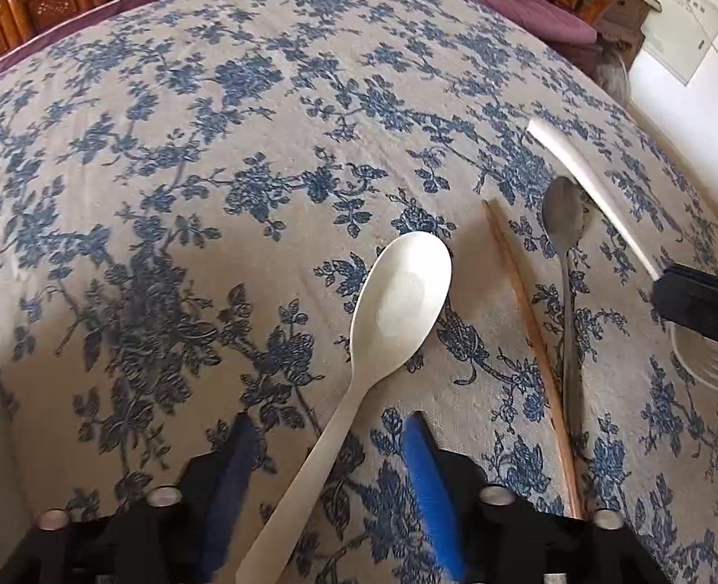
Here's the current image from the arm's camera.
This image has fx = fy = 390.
depth reading for the point at (342,192) - 19.6cm
the point at (336,267) distance from viewpoint - 17.4cm
depth reading for the point at (14,385) - 12.6cm
real distance the point at (14,385) to the point at (163,356) - 8.5cm
the point at (246,363) z distance from camera - 14.8cm
the point at (73,487) or the point at (84,58) in front - the point at (73,487)
the point at (163,356) camera range - 14.5cm
